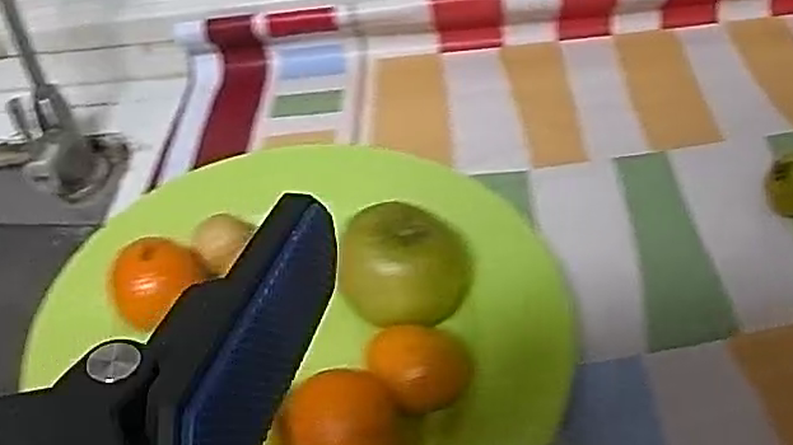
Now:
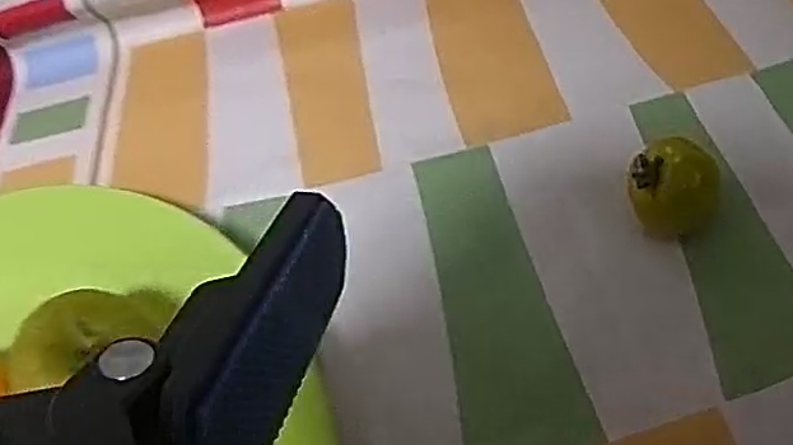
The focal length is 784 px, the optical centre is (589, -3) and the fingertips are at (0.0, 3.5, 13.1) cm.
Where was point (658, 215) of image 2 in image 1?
[782, 202]
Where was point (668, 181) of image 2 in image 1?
[789, 183]
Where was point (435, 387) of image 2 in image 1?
[628, 294]
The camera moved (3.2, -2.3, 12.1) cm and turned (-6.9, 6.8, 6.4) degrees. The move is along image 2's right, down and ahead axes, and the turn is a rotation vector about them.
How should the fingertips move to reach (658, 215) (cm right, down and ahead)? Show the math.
Same point in image 1: (782, 202)
Lens distortion: small
With the camera's turn undone = (782, 202) rotated by (6.9, -6.8, -6.4) degrees = (698, 84)
Disparity in y = 84 - 215 = -131 px
Pixels from centre = 84 - (-3) = 87 px
Depth = (focal length * move down - pixels from centre * move ahead) / disparity = (784 * (-2.3) - 87 * 12.1) / (-131) = (-1803.2 - 1052.7) / (-131) = -2855.9 / (-131) = 21.8 cm
Right of the camera ≈ 2.0 cm
Down from the camera ≈ 6.2 cm
From the fingertips = (right, down, depth) - fingertips = (2.0, 6.2, 21.8) - (0.0, 3.5, 13.1) = (2.0, 2.7, 8.7) cm
If I closed now, would that point be between the fingertips? no
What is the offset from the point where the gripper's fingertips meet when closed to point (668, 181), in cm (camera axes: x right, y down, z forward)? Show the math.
Same point in image 1: (789, 183)
Lens distortion: small
With the camera's turn undone = (789, 183) rotated by (6.9, -6.8, -6.4) degrees = (703, 65)
Disparity in y = 65 - 181 = -116 px
Pixels from centre = 65 - (-3) = 68 px
Depth = (focal length * move down - pixels from centre * move ahead) / disparity = (784 * (-2.3) - 68 * 12.1) / (-116) = (-1803.2 - 822.8) / (-116) = -2626 / (-116) = 22.6 cm
Right of the camera = (x - centre x) * depth / focal length = (668 - 589) * 22.6 / 784 = 2.3 cm
Down from the camera = (y - centre y) * depth / focal length = (181 - (-3)) * 22.6 / 784 = 5.3 cm
From the fingertips = (right, down, depth) - fingertips = (2.3, 5.3, 22.6) - (0.0, 3.5, 13.1) = (2.3, 1.8, 9.5) cm
If I closed now, would that point be between the fingertips? no
